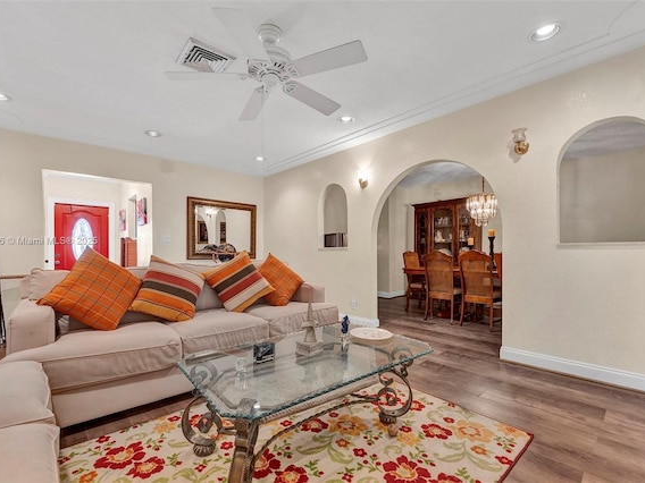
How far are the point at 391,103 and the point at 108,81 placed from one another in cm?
262

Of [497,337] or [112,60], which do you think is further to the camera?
[497,337]

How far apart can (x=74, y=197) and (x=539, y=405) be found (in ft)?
24.7

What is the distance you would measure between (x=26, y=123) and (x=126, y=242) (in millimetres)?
3110

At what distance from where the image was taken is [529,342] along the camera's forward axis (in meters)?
2.82

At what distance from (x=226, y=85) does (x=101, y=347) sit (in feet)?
7.54

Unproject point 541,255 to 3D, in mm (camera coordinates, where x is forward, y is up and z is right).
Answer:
(2764, -122, 1886)

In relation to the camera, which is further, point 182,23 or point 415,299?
point 415,299

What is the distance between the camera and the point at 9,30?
2.06 meters

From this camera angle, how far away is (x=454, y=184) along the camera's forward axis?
6.68 meters

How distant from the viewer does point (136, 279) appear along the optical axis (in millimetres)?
2450

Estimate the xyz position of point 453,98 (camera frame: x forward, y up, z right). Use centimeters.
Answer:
(309, 139, 127)

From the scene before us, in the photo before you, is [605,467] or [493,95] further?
[493,95]

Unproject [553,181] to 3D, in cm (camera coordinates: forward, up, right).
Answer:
(268, 50, 193)

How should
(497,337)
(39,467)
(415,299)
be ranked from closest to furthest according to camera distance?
(39,467)
(497,337)
(415,299)

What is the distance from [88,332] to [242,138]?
2.96 metres

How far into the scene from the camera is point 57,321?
80.7 inches

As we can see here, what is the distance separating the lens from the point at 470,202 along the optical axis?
5291 millimetres

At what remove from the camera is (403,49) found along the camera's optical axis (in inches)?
92.9

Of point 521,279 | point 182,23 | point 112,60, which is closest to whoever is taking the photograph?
point 182,23

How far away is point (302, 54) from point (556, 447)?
2.96 metres

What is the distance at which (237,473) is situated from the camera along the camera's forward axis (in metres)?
1.17

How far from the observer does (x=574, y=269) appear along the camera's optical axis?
260 centimetres
